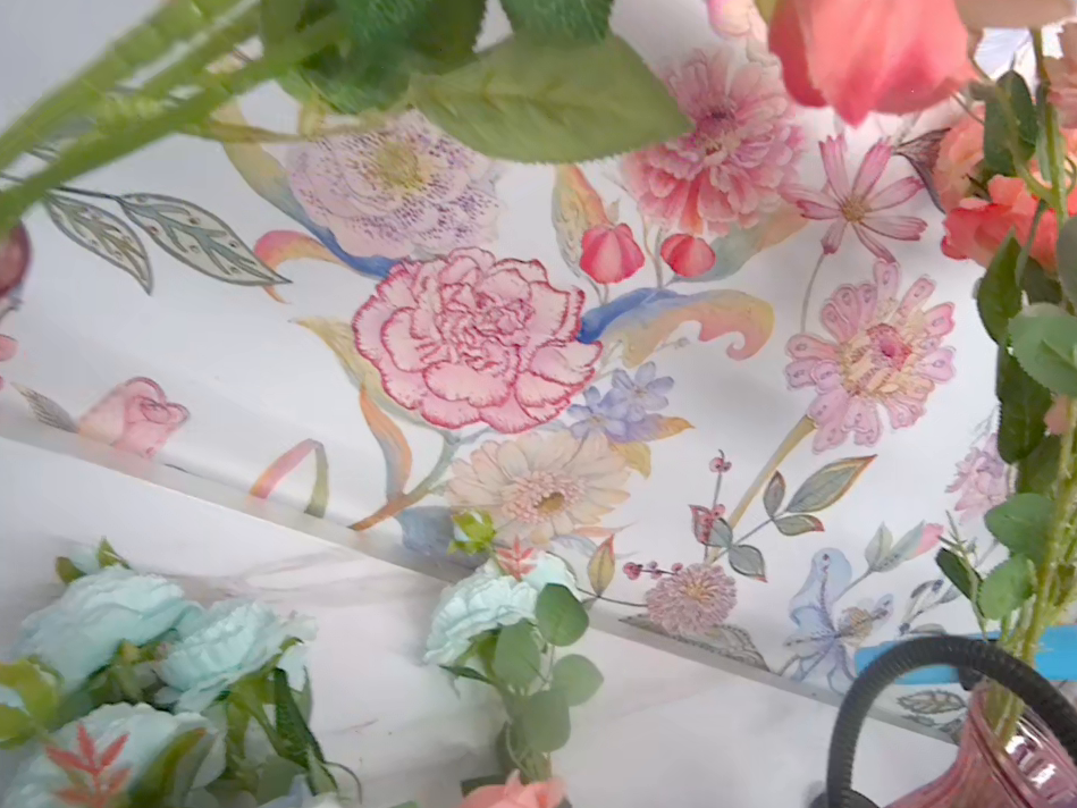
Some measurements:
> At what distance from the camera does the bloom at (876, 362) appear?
Approximately 59.4 cm
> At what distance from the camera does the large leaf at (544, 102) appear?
Approximately 17.3 cm
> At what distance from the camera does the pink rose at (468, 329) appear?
Approximately 49.8 cm
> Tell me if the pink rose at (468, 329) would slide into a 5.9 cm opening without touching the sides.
No
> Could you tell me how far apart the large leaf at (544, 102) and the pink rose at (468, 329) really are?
Approximately 33.5 cm
